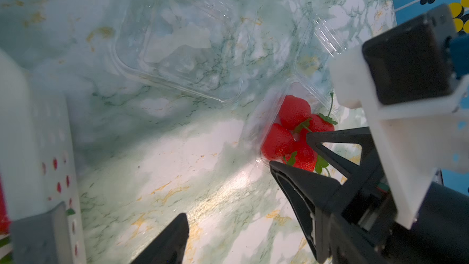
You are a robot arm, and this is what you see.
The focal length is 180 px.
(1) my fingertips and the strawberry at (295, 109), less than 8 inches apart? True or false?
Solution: true
